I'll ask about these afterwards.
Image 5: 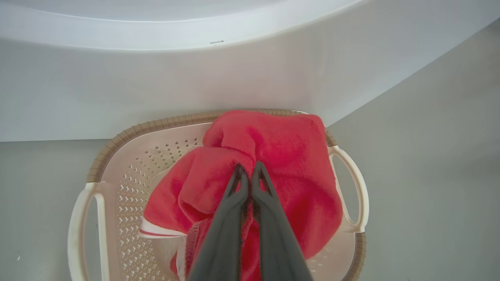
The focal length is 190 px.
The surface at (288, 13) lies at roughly 12.8 centimeters from the camera.
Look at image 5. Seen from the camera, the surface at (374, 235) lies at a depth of 41.4 centimeters.
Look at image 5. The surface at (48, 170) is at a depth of 25.9 centimeters.
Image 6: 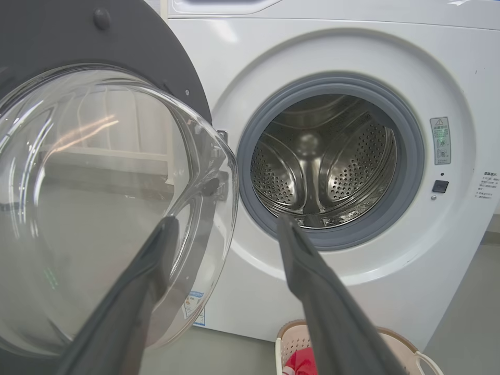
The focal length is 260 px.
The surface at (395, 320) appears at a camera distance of 52.3 centimeters.
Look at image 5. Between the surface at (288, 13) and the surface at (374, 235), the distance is 47.3 centimeters.
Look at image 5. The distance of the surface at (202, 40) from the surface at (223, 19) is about 2.1 centimeters.
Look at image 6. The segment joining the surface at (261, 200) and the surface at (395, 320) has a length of 36.5 centimeters.
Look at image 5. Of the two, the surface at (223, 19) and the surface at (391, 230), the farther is the surface at (391, 230).
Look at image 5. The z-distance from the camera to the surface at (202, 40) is 13.6 centimeters.
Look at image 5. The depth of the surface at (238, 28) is 13.4 centimeters.
